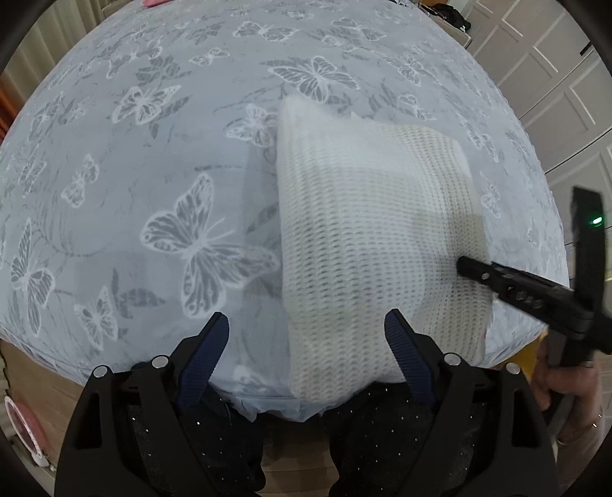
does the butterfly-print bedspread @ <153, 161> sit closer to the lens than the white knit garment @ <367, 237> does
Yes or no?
No.
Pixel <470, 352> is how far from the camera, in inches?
6.5 in or so.
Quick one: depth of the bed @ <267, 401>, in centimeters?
Approximately 19.0 cm.
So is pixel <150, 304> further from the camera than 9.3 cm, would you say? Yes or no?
Yes.
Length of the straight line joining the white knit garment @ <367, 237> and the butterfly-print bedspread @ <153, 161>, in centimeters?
24.4 cm or so.
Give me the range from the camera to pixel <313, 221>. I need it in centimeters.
Depth: 16.5 cm.
